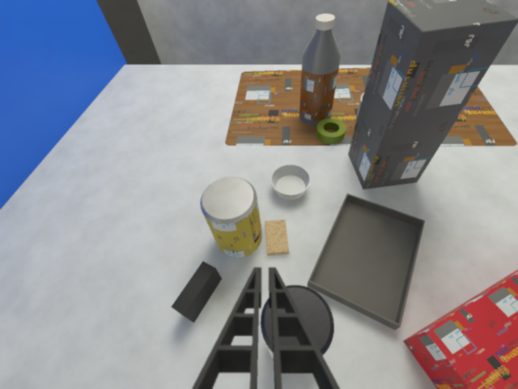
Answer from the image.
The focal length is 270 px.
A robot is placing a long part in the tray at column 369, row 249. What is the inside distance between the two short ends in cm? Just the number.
15.8
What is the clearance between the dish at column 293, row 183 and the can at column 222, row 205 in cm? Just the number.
5.7
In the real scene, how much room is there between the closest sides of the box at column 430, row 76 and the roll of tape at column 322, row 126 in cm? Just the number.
3.5
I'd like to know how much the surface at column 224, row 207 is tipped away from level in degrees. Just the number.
0
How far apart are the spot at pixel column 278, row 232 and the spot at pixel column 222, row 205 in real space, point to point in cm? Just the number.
12.3
